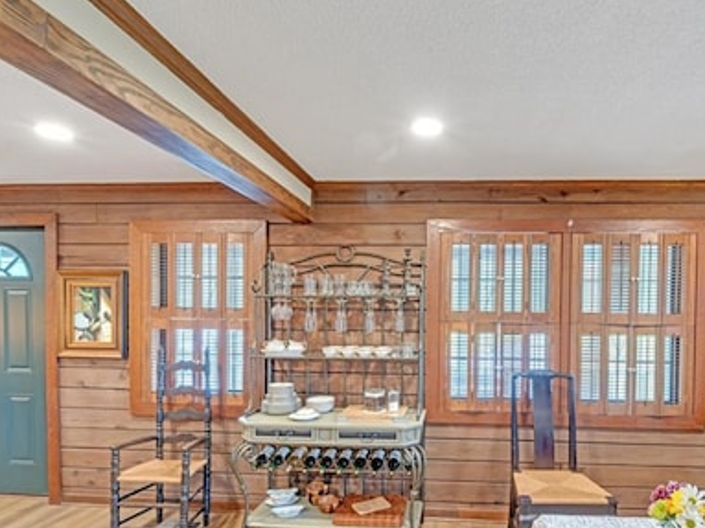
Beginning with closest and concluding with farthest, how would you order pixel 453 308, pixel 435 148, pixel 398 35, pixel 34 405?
pixel 398 35, pixel 435 148, pixel 453 308, pixel 34 405

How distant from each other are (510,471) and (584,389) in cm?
77

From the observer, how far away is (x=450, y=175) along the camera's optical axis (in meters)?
3.25

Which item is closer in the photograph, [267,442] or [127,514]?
[267,442]

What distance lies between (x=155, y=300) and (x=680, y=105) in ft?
11.3

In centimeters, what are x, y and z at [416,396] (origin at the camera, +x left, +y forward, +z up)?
(-46, 330, -92)

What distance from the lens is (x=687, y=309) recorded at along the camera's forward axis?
9.66 feet

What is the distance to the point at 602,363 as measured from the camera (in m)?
3.04

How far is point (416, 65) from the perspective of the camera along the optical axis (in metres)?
1.81

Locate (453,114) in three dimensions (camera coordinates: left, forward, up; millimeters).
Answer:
(-473, 2242, 663)

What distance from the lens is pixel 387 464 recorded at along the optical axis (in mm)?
2982

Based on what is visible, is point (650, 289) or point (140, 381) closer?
point (650, 289)

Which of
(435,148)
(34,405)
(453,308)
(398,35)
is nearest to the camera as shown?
(398,35)

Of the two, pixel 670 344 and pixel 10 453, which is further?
pixel 10 453

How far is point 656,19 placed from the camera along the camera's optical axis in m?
1.40

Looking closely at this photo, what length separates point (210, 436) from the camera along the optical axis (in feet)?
11.5

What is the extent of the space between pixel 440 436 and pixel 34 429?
307 cm

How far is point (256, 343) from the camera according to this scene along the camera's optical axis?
11.4 ft

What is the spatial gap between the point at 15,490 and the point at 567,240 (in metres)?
4.51

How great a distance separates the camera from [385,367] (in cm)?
339

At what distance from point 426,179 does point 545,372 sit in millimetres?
1519

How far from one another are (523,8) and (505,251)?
6.59ft

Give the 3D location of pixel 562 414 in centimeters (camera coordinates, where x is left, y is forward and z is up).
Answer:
(-144, 308, -103)
